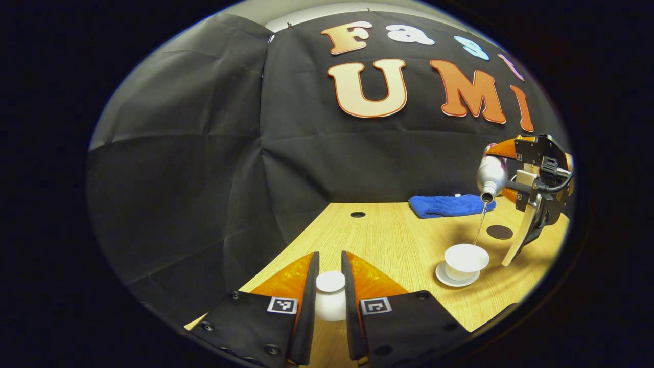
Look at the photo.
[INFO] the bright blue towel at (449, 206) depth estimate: 46.0 cm.
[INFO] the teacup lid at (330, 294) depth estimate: 8.3 cm.
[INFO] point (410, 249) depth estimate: 31.2 cm.
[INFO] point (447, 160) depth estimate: 51.9 cm.
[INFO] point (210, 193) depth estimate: 38.6 cm.
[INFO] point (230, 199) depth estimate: 46.0 cm.
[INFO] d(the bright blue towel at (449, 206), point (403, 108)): 44.7 cm.
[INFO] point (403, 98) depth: 49.3 cm.
